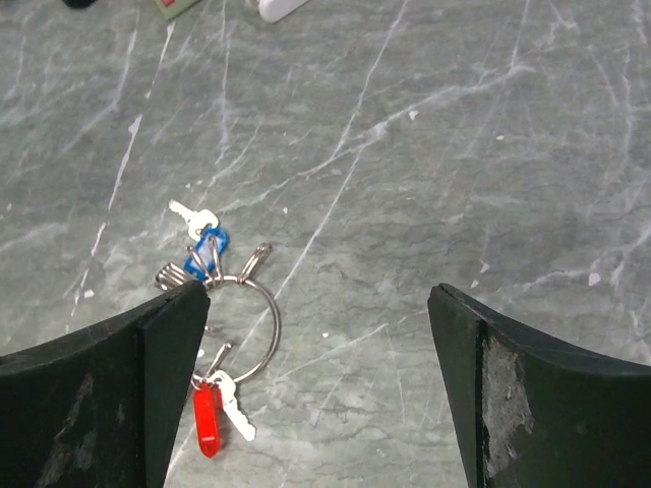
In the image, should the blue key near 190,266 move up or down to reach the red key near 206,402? down
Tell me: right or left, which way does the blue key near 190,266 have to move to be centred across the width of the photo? right
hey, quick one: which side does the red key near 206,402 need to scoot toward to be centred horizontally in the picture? right
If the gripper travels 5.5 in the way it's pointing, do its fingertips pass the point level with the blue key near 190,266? yes
